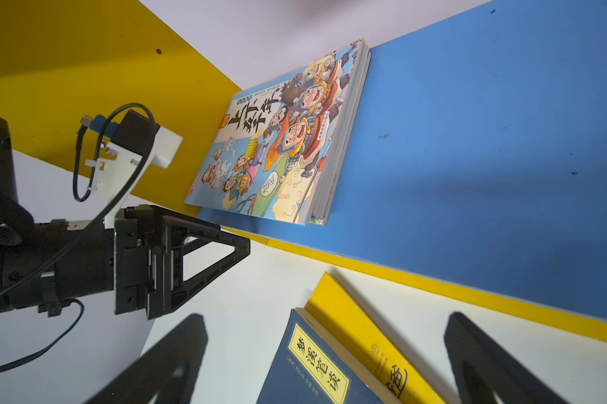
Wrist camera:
1. Shift the hand to face the navy book at (313, 382): how much over and up or down, in millimeters? A rough figure will do. Format: JSON Positive means right and up.
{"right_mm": -11, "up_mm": -225}
2. does the gripper's pointing line pass within 40 mm of the cover at (261, 172)
Format: JSON
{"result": false}
3. From the fingertips, how far forward (along the gripper axis) is the yellow book at (335, 309), in millimeters? A rough figure will do. Format: JSON
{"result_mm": 156}
4. Would a move to the left bring the gripper in line with the yellow book at (335, 309)? Format: JSON
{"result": false}
